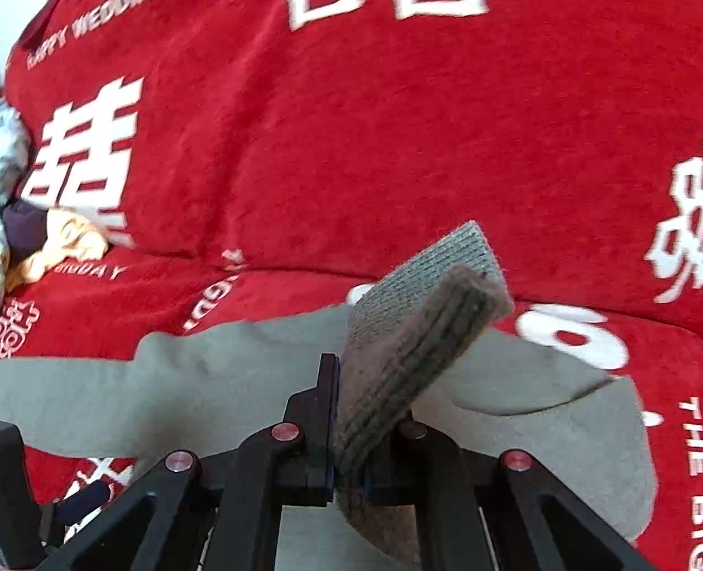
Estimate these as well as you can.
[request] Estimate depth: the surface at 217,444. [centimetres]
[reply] Depth: 25.2 cm.
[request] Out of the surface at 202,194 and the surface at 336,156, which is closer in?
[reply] I'd say the surface at 336,156.
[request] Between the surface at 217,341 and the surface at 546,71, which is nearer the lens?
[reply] The surface at 546,71 sits closer.
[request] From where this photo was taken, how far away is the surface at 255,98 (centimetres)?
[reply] Estimated at 31.6 cm.
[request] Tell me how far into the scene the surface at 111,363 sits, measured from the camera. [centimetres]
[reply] Approximately 33.5 cm.
